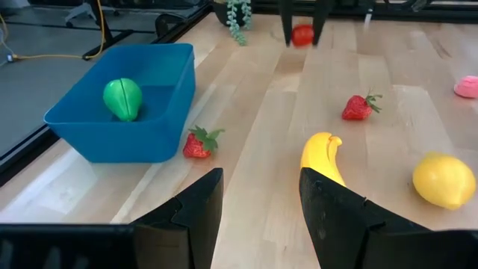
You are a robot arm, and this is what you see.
After spinning the image half a turn, is the banana on the left-hand side?

yes

If the image were mirrored left-to-right, which side would the lemon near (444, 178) be on relative to the banana, left or right?

left

If the image were flipped so that up becomes down, which side of the strawberry near (202, 143) would the lemon be on, left or right?

right

